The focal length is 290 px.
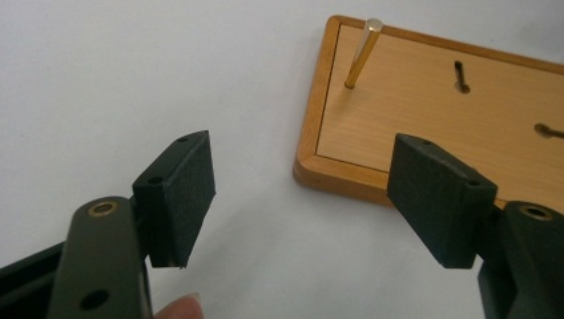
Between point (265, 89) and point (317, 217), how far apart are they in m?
0.087

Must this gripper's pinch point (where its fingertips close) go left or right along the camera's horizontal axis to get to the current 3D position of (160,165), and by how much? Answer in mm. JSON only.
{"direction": "left", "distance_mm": 39}

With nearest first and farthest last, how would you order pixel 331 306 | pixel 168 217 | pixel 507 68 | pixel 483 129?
1. pixel 168 217
2. pixel 331 306
3. pixel 483 129
4. pixel 507 68

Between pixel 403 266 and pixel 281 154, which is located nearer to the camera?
pixel 403 266

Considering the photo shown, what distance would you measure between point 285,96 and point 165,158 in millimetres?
110

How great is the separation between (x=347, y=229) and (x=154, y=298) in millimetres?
92

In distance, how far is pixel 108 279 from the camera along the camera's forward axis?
0.051m

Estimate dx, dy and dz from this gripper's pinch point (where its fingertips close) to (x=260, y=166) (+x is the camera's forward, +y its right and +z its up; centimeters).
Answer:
(4.7, -1.7, -0.8)

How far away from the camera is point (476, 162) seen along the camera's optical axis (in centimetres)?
14.3

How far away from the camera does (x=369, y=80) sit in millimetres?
170

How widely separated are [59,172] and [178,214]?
10.5 cm

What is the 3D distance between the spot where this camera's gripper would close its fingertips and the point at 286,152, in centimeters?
5.4

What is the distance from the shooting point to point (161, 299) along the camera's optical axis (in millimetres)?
120

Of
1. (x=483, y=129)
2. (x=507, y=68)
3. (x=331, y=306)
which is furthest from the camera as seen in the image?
(x=507, y=68)

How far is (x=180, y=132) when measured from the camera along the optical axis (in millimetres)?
160

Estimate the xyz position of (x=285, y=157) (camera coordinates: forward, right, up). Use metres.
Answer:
(0.159, 0.002, 0.001)

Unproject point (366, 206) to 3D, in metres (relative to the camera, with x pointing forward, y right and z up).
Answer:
(0.150, 0.044, -0.024)

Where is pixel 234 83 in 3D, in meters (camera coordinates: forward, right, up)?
(0.182, -0.030, 0.048)

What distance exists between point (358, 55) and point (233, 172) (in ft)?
0.289

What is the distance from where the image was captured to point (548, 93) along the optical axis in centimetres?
17.4

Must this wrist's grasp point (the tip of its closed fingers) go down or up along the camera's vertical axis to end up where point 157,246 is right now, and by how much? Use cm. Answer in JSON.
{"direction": "down", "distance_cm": 2.8}

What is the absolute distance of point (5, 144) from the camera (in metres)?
0.146

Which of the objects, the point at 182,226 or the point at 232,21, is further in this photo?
the point at 232,21

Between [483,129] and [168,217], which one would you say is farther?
[483,129]

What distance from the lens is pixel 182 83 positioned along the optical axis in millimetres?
178

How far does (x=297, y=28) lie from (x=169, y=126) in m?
0.121

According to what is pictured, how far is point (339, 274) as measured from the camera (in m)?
0.132
